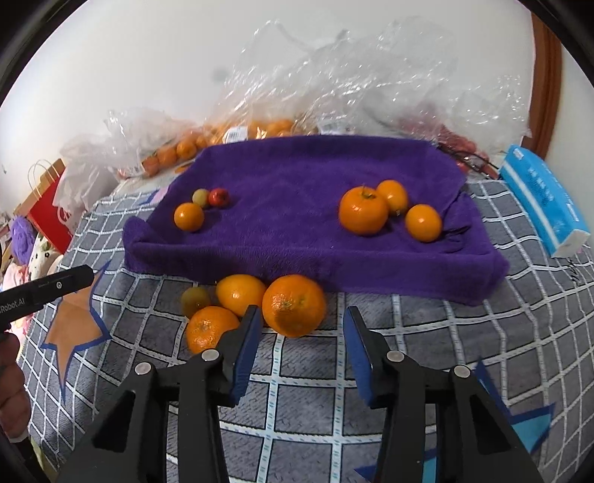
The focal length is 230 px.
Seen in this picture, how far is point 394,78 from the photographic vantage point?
8.90 inches

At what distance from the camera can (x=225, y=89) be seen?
321mm

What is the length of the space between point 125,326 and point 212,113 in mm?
368

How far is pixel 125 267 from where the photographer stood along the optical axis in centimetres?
20.5

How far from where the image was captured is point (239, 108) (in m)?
0.34

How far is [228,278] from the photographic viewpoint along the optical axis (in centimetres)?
16.3

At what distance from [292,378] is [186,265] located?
0.414ft

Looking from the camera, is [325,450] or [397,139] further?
[397,139]

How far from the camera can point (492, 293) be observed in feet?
0.47

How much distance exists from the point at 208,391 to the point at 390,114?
1.123ft

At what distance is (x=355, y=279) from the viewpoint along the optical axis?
0.521 ft

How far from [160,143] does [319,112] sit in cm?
26.7

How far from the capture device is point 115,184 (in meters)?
0.46

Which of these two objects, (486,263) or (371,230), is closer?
(486,263)

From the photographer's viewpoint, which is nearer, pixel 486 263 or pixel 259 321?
pixel 259 321

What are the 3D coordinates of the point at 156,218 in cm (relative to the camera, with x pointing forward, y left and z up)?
(21.8, 15.3, 2.7)

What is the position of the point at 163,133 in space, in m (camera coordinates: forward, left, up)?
(0.326, 0.234, 0.193)

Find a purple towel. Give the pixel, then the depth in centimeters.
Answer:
(298, 193), 25.6 centimeters
